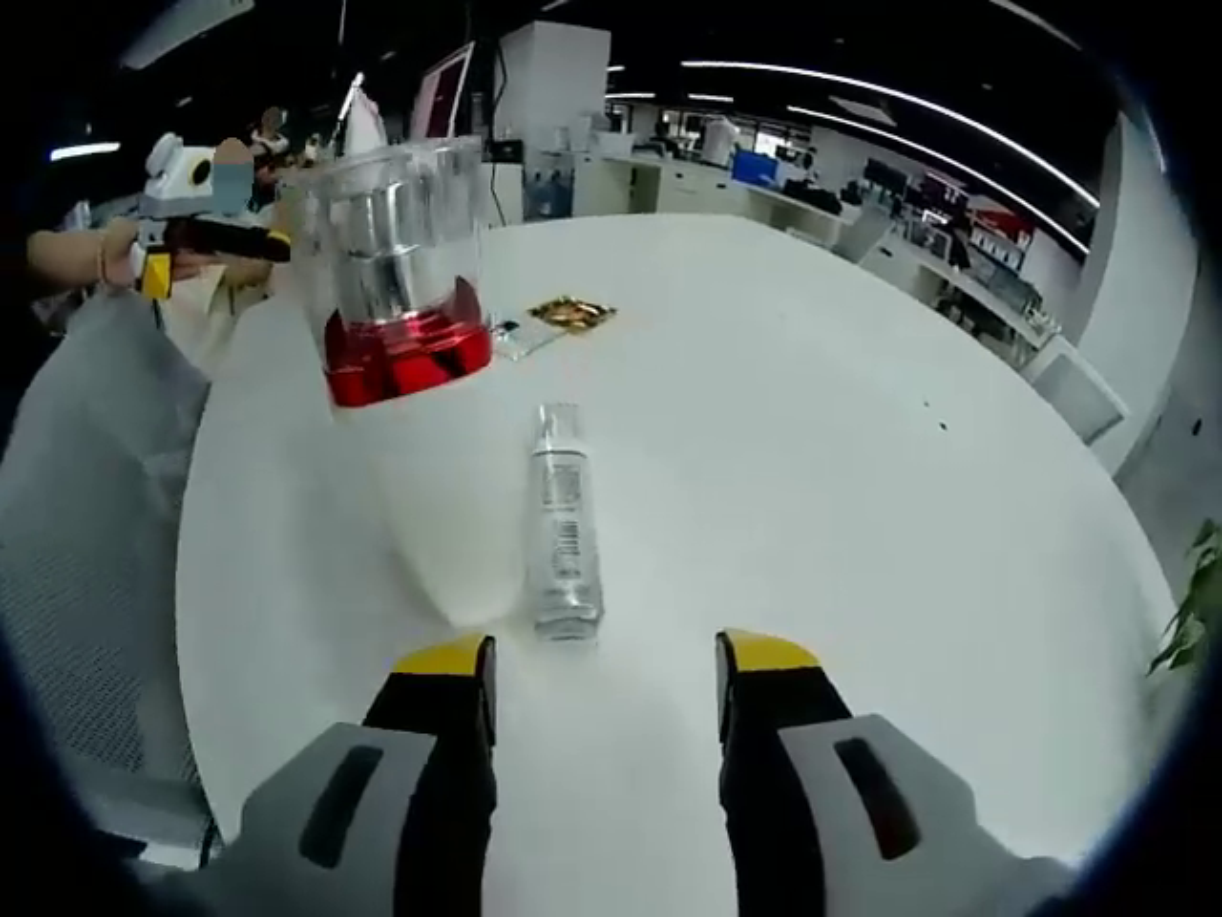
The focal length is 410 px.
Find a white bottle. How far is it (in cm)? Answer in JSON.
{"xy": [562, 562], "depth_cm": 15.1}
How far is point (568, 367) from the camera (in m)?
0.298
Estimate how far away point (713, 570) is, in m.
0.185
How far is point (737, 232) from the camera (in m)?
0.752
